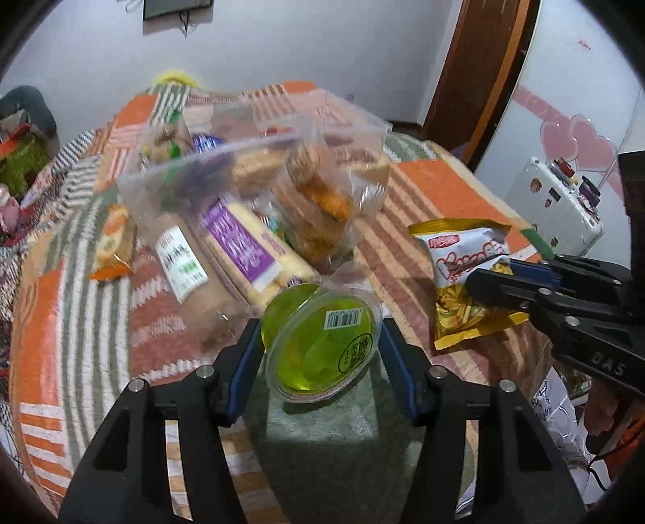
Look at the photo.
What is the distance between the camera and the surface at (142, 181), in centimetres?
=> approx. 15.5 cm
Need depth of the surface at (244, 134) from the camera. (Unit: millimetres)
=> approx. 311 mm
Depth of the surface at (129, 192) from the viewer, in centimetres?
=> approx. 15.6 cm
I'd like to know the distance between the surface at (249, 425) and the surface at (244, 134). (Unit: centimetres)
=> approx. 34.7 cm
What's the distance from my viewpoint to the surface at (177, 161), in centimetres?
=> approx. 16.2 cm
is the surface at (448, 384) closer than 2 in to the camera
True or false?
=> false
